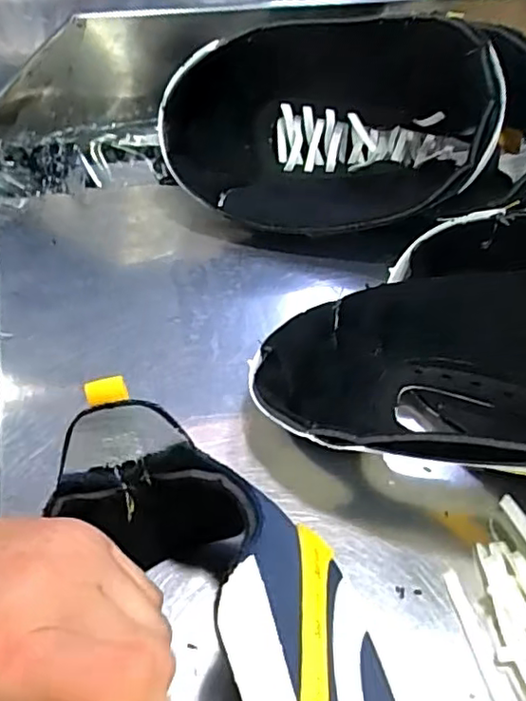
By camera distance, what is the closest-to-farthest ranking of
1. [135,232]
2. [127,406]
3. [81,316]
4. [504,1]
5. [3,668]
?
[3,668], [127,406], [81,316], [135,232], [504,1]

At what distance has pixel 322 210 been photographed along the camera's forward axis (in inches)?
17.35

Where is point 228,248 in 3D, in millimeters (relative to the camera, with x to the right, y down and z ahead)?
(-25, -75, 452)

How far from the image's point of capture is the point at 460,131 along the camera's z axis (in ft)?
1.650

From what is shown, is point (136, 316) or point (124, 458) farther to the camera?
point (136, 316)

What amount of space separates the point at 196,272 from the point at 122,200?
9.8cm

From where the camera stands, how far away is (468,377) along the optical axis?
0.357 m

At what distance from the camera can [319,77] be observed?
449 mm

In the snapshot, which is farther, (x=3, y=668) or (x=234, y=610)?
(x=234, y=610)

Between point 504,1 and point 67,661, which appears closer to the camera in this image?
point 67,661

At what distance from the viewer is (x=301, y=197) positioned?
1.480ft

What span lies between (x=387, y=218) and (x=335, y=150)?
91mm

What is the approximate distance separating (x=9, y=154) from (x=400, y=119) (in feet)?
1.035

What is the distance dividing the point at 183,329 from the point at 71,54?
23.0 centimetres

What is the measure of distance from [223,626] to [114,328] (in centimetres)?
23.9

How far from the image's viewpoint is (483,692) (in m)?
0.272

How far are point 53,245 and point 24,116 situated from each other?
13.0 centimetres

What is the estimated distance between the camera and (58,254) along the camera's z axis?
1.458ft

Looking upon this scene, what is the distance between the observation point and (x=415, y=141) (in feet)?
1.693

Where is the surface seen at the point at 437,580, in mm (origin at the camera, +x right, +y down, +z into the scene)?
(85, 113, 301)

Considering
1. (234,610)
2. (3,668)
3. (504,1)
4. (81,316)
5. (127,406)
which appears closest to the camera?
(3,668)

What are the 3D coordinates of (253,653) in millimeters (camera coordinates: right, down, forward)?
(-3, 100, 204)

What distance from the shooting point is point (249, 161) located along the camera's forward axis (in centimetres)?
46.0
